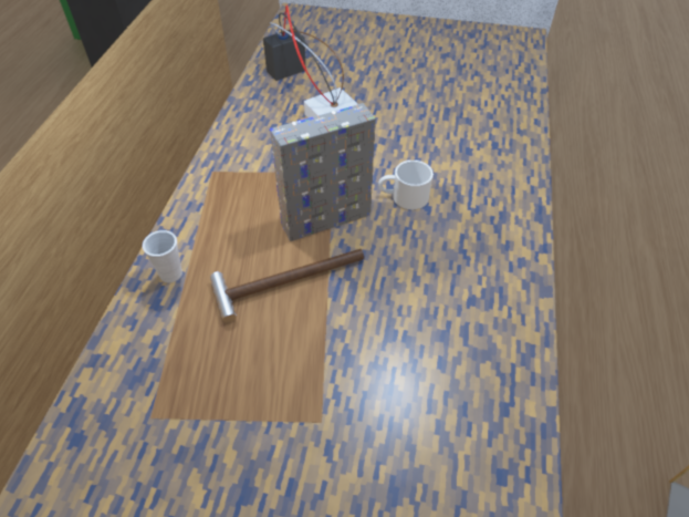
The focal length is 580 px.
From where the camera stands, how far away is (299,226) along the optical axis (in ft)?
4.051

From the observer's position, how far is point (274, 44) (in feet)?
5.141

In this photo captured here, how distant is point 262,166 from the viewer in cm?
141.6

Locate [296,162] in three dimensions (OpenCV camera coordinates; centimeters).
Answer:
(-9.2, -18.5, 109.7)

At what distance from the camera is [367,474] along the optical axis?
0.949 meters

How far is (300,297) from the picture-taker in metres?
1.168

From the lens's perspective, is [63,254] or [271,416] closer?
[271,416]

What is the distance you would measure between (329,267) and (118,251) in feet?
2.480

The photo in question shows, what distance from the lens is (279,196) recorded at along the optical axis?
120.9 cm

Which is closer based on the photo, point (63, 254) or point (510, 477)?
point (510, 477)

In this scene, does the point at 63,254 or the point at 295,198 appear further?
the point at 63,254

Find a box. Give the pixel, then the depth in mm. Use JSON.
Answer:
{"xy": [324, 169], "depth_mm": 1144}

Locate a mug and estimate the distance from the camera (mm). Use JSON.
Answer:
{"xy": [408, 192], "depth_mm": 1284}

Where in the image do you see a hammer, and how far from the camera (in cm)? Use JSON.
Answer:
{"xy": [274, 281], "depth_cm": 116.5}

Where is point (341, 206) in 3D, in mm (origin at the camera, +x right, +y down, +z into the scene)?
(-8, -113, 1246)

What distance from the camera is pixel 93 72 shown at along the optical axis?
1.383 m

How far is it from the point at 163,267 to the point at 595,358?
4.913 ft

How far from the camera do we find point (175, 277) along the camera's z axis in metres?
1.183

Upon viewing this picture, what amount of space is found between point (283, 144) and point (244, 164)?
393 millimetres

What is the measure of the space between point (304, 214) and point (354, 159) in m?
0.158

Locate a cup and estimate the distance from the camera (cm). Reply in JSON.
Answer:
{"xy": [167, 260], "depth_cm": 112.9}
